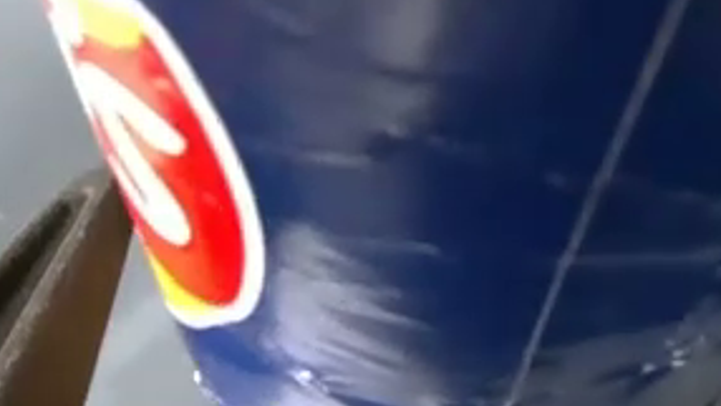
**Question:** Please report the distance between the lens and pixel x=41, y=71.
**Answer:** 10.7 inches or so.

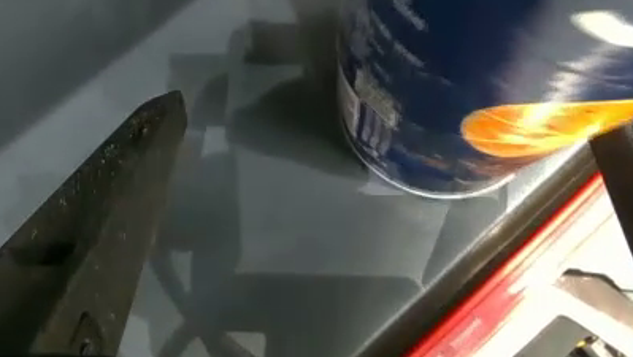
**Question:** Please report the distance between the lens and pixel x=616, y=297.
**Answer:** 31.7 inches or so.

